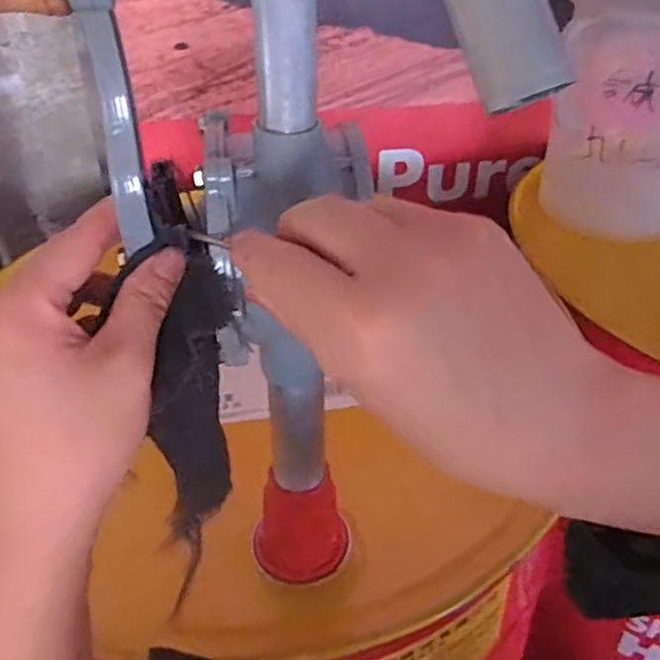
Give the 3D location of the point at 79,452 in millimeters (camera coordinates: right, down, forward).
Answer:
(-92, 44, 259)

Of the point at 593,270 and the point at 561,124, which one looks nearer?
the point at 561,124

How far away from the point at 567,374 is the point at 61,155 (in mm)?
806

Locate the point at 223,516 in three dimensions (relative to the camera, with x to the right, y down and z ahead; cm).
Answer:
(-6.9, 12.0, 46.0)

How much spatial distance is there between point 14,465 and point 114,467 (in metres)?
0.035

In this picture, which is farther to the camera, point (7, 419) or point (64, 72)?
point (64, 72)

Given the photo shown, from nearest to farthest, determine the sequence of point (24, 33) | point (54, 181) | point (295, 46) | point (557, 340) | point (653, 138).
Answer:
point (557, 340)
point (295, 46)
point (653, 138)
point (24, 33)
point (54, 181)

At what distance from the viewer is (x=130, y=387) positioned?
0.271m

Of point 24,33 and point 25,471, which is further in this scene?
point 24,33

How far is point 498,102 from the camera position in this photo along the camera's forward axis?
0.538 ft

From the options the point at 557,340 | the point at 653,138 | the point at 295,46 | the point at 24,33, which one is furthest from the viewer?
the point at 24,33

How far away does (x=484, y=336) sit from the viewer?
0.191 m

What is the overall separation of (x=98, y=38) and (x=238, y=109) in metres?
0.599

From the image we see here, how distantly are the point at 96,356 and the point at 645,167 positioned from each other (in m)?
0.661

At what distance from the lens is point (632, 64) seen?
0.646 m

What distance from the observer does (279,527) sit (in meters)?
0.433

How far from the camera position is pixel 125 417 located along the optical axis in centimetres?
27.0

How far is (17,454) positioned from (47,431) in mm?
12

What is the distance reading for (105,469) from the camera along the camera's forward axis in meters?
0.267

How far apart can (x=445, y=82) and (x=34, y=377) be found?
75.4 centimetres

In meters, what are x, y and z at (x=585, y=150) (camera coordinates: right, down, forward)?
(0.290, -0.205, 0.733)

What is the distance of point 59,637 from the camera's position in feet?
0.847

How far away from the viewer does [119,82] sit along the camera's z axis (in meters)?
0.257
